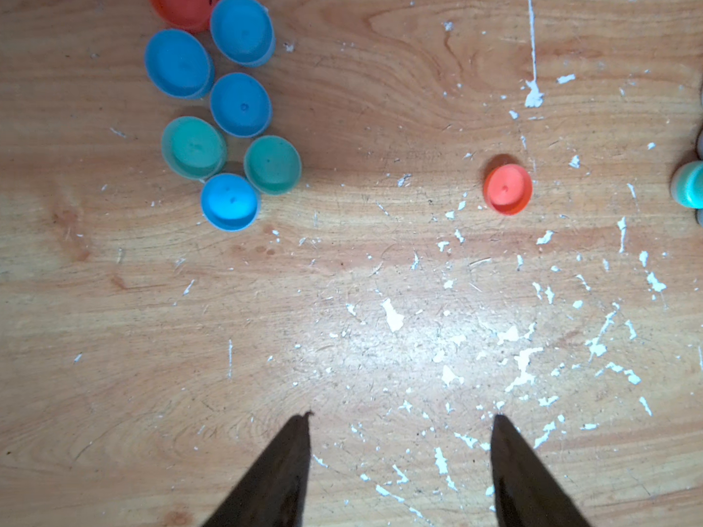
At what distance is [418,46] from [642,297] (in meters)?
0.206

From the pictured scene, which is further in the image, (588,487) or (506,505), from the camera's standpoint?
(588,487)

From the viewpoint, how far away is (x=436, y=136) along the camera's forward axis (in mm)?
170

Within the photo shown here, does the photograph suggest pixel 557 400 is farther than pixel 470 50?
Yes

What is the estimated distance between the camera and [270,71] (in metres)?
0.161

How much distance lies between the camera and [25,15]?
6.15 inches

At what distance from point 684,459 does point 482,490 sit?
166 mm

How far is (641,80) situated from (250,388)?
27.9cm

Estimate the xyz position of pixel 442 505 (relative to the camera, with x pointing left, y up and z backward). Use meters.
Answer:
(-0.065, -0.157, -0.232)

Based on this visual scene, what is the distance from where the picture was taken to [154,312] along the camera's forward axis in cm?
19.1

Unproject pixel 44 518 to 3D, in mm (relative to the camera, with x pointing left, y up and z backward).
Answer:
(170, -134, -221)

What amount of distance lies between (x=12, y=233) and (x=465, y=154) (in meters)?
0.225

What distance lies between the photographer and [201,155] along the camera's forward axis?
0.168 m

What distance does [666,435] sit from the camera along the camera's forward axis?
22.6 cm

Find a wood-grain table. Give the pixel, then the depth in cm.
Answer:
(123, 368), 19.9 cm

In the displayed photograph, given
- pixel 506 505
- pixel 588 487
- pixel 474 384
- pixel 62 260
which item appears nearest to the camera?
pixel 506 505

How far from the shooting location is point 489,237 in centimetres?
18.4

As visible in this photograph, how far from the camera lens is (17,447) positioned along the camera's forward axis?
209 mm
